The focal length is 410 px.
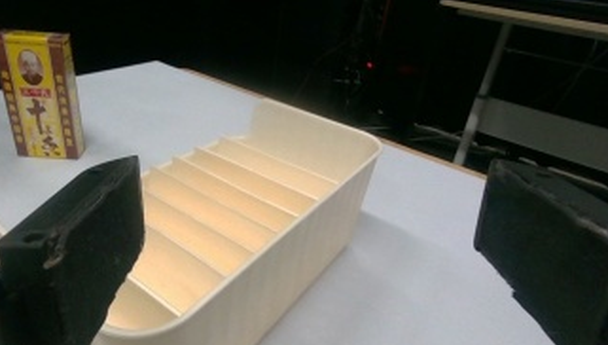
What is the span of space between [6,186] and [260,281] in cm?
28.2

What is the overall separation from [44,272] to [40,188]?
34.9 centimetres

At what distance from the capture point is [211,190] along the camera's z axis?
11.91 inches

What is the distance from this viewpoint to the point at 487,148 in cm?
223.4

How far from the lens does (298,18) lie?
2.002 m

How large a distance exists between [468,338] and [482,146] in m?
2.134

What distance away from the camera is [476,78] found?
7.077 feet

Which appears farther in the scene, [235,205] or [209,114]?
[209,114]

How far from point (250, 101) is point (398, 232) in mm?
319

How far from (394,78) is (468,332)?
206.8 cm

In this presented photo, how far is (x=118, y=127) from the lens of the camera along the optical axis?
469 mm

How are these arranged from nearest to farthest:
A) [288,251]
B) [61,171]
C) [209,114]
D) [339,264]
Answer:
[288,251]
[339,264]
[61,171]
[209,114]

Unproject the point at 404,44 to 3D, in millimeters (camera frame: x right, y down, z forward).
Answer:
(509, -658, 2144)

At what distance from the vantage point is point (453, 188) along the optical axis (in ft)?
1.522

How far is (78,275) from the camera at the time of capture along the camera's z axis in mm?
65

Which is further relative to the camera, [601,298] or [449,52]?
[449,52]

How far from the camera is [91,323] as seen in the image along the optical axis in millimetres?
71

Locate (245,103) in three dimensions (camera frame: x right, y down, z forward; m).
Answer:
(-0.087, -0.101, 0.593)

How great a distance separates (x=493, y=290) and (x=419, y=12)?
6.529ft

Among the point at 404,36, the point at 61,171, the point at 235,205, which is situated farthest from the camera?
the point at 404,36

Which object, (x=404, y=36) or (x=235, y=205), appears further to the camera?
(x=404, y=36)

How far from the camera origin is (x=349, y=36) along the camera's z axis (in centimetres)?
209.0

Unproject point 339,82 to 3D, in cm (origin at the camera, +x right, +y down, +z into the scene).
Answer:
(18.5, -47.6, 218.6)
